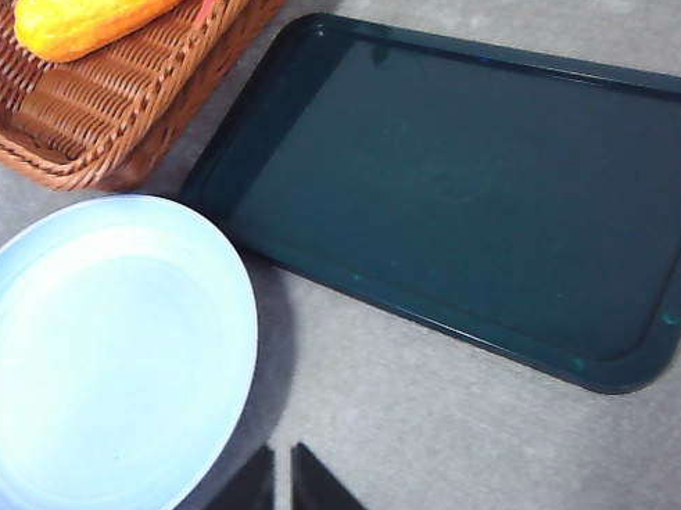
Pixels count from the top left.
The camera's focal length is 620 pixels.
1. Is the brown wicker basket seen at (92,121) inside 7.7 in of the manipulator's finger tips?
no
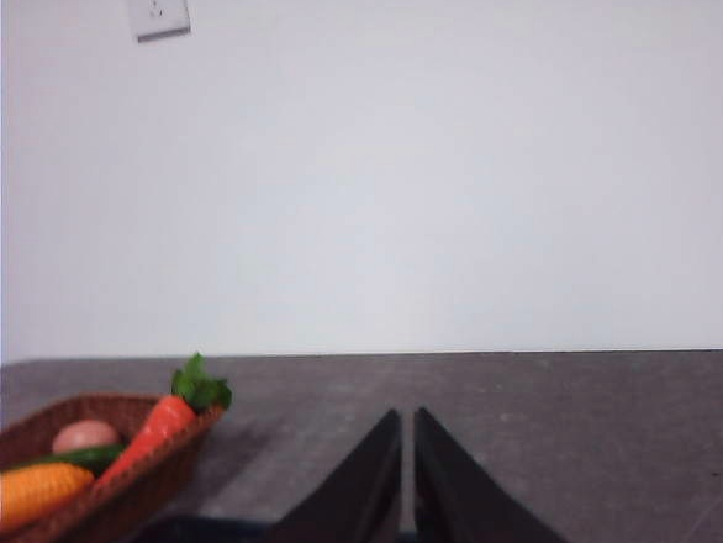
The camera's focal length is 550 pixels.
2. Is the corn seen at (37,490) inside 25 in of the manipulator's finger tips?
yes
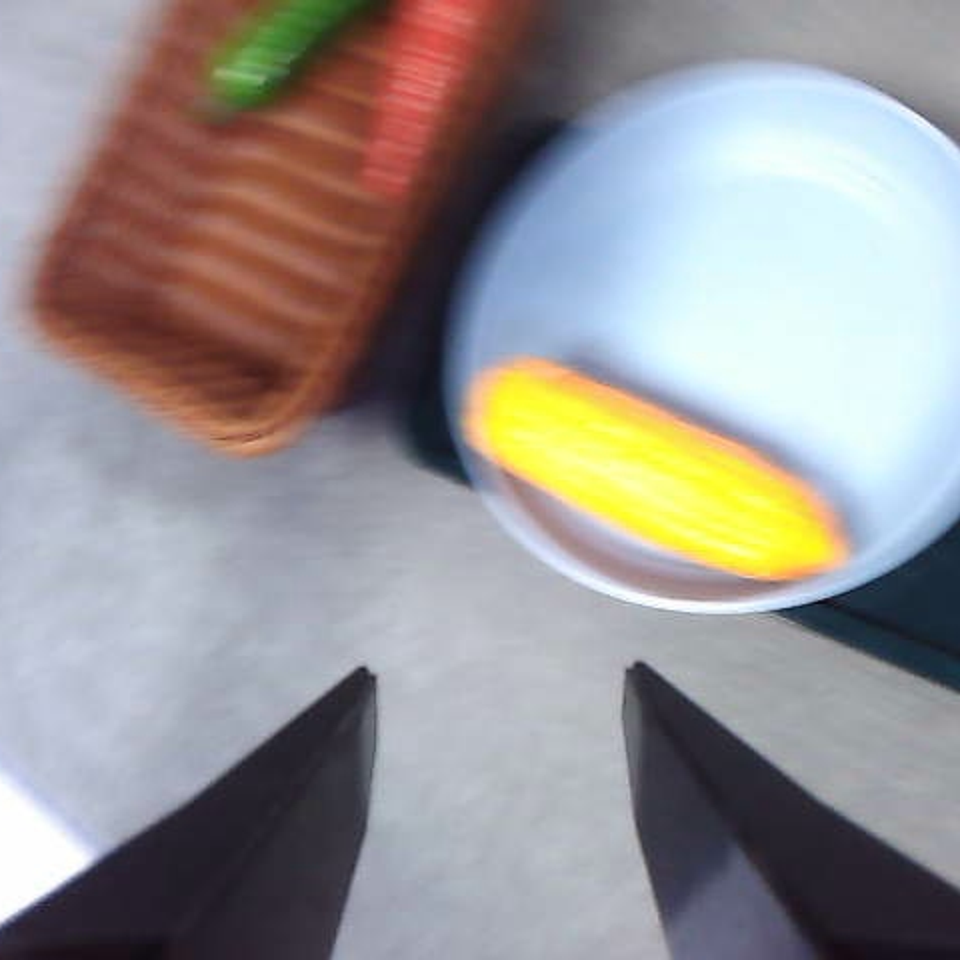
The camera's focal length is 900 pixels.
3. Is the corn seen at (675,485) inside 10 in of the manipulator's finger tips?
yes
